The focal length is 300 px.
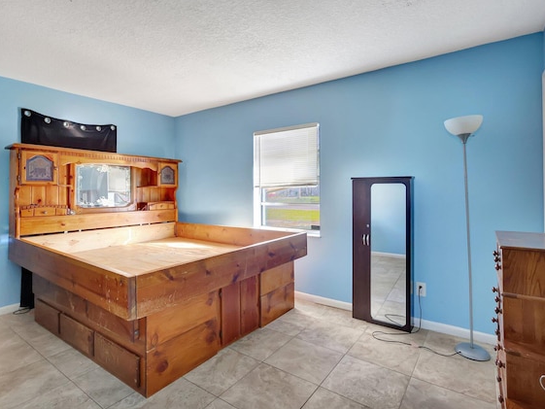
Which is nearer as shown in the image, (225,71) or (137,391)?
(137,391)

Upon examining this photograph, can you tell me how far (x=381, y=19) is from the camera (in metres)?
2.23

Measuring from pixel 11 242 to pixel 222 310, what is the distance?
2.51 meters

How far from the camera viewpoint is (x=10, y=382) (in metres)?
1.95

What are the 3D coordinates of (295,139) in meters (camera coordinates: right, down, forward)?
(0.28, -0.81, 3.71)

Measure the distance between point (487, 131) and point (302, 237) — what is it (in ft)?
6.10

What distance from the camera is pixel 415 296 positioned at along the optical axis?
2937 millimetres

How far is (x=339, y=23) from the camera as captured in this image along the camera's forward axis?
7.44 feet

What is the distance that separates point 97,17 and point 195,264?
1921 millimetres

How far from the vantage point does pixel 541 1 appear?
2.06m

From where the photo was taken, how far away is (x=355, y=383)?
6.68 ft

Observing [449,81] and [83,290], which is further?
[449,81]

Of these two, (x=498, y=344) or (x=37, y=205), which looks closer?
(x=498, y=344)

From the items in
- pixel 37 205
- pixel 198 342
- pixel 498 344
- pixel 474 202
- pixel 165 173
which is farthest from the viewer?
pixel 165 173

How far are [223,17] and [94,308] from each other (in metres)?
2.33

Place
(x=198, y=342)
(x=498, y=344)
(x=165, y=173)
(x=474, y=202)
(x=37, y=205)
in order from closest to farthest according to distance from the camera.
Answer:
(x=498, y=344), (x=198, y=342), (x=474, y=202), (x=37, y=205), (x=165, y=173)

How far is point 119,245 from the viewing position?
12.3 feet

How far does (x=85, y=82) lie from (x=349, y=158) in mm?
3096

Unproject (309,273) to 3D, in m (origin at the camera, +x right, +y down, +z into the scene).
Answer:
(0.43, 0.83, 3.58)

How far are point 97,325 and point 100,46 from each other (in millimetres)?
2301

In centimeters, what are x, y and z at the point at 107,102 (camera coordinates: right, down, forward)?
(-230, -142, 405)

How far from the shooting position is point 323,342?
259 cm

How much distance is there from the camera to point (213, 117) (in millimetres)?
4458
